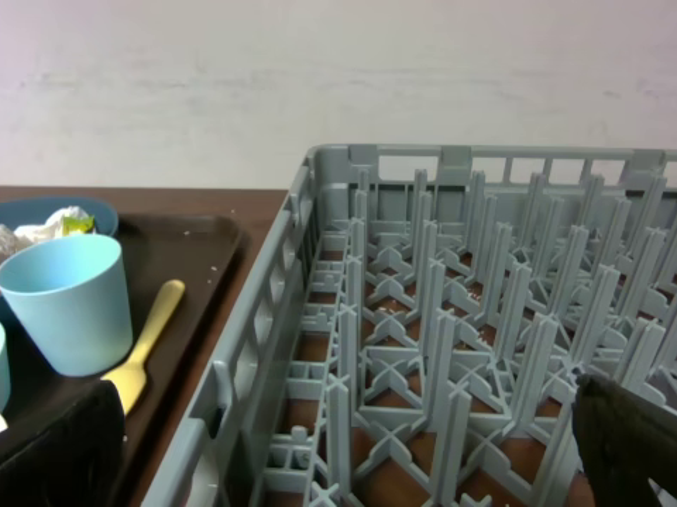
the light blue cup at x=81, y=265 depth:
0.34 m
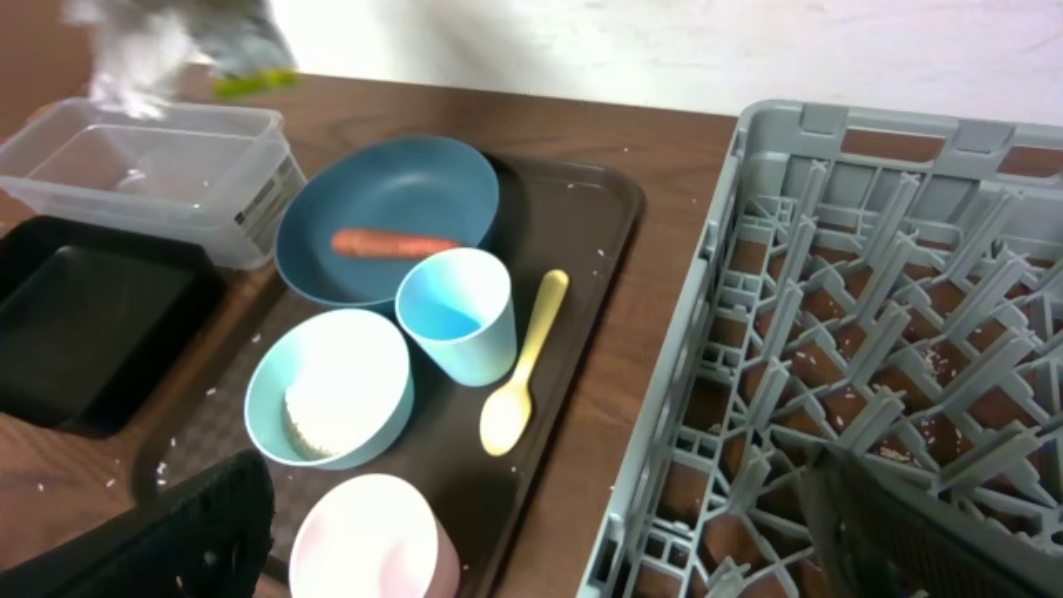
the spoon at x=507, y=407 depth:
0.38 m
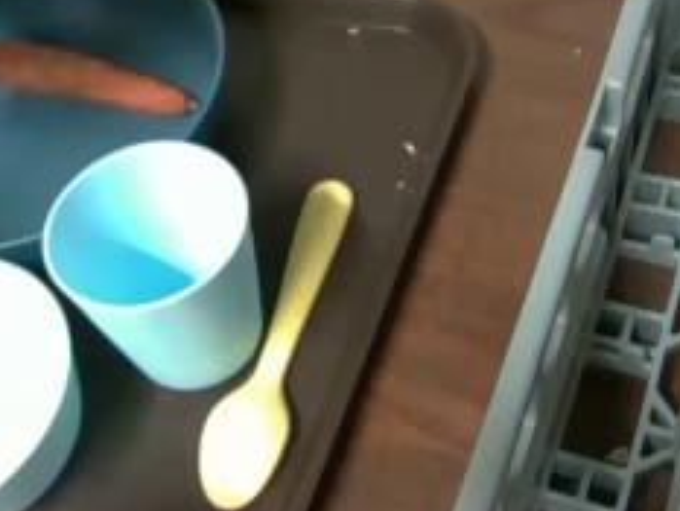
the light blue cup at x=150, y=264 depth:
0.39 m
